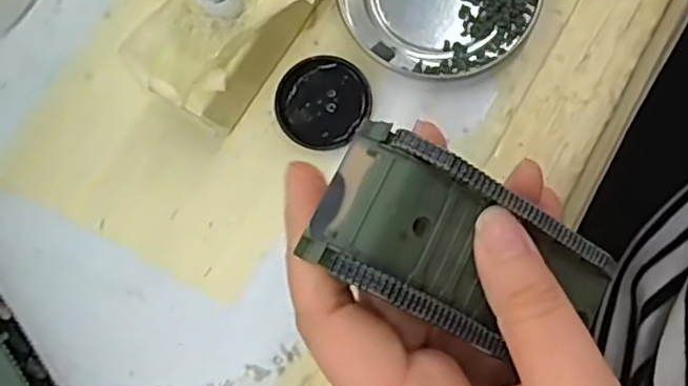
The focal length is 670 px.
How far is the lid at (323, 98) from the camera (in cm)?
25.7
